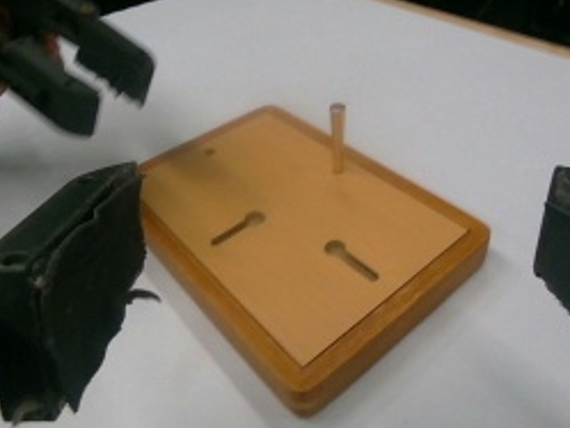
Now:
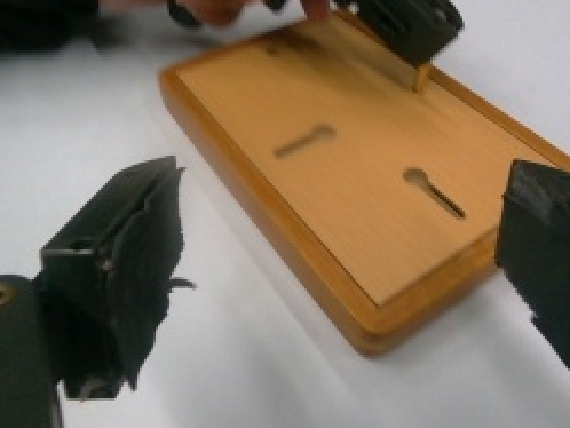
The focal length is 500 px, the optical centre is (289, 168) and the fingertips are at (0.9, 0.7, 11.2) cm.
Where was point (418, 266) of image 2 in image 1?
[337, 327]
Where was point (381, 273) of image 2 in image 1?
[304, 337]
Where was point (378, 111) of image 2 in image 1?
[303, 194]
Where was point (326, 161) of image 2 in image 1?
[256, 243]
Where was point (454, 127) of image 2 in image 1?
[369, 200]
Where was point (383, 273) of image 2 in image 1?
[306, 337]
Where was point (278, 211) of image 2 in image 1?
[212, 292]
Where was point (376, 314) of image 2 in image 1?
[300, 375]
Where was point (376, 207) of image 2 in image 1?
[300, 279]
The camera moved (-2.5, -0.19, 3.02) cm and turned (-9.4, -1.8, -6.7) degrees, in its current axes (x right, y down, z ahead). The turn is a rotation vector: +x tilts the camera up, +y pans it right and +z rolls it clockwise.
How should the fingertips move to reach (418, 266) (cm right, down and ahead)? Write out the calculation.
Match in image 1: (337, 327)
Lens distortion: small
Without the rotation = (337, 327) rotated by (9.4, 1.8, 6.7) degrees = (337, 246)
Parallax in x = 337 - 418 = -81 px
Pixels from centre = 337 - 289 = 48 px
Depth = (focal length * move right - pixels from centre * move ahead) / parallax = (500 * (-2.5) - 48 * 3.02) / (-81) = (-1250 - 144.96) / (-81) = -1394.96 / (-81) = 17.2 cm
Right of the camera = (x - centre x) * depth / focal length = (418 - 289) * 17.2 / 500 = 4.4 cm
Down from the camera = (y - centre y) * depth / focal length = (266 - 168) * 17.2 / 500 = 3.4 cm
From the fingertips = (right, down, depth) - fingertips = (4.4, 3.4, 17.2) - (0.9, 0.7, 11.2) = (3.5, 2.7, 6.0) cm
Between the fingers? no
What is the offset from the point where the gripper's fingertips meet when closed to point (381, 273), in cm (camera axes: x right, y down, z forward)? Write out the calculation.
Match in image 1: (304, 337)
Lens distortion: small
Without the rotation = (304, 337) rotated by (9.4, 1.8, 6.7) degrees = (304, 251)
Parallax in x = 304 - 381 = -77 px
Pixels from centre = 304 - 289 = 15 px
Depth = (focal length * move right - pixels from centre * move ahead) / parallax = (500 * (-2.5) - 15 * 3.02) / (-77) = (-1250 - 45.3) / (-77) = -1295.3 / (-77) = 16.8 cm
Right of the camera = (x - centre x) * depth / focal length = (381 - 289) * 16.8 / 500 = 3.1 cm
Down from the camera = (y - centre y) * depth / focal length = (273 - 168) * 16.8 / 500 = 3.5 cm
From the fingertips = (right, down, depth) - fingertips = (3.1, 3.5, 16.8) - (0.9, 0.7, 11.2) = (2.2, 2.8, 5.6) cm
Between the fingers? no
